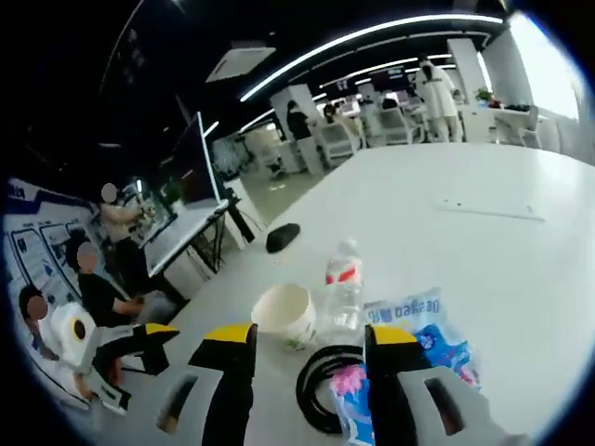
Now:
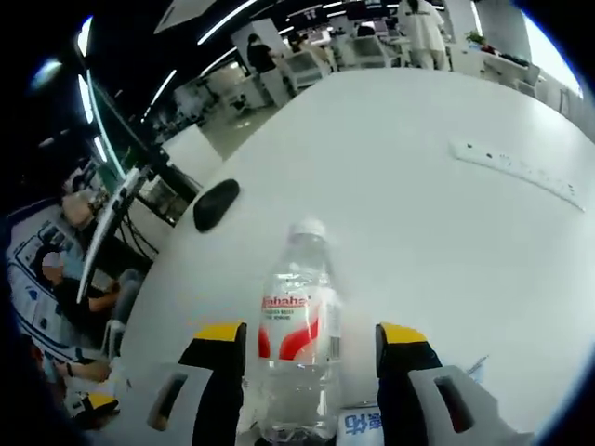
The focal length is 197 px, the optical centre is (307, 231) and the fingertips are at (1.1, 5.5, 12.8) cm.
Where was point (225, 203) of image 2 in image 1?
[290, 236]
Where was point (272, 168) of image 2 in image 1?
[323, 218]
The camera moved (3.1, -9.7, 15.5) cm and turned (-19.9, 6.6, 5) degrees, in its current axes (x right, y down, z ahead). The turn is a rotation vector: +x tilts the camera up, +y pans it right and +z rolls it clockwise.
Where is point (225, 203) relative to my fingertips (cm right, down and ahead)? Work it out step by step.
Match in image 1: (290, 236)
Lens distortion: too large to triangulate
Depth ≈ 28.5 cm
Right of the camera ≈ -12.7 cm
Down from the camera ≈ -4.4 cm
From the fingertips = (right, down, depth) - fingertips = (-12.7, -4.4, 28.5) - (1.1, 5.5, 12.8) = (-13.8, -9.9, 15.7) cm
Is that point where the fingertips would close? no
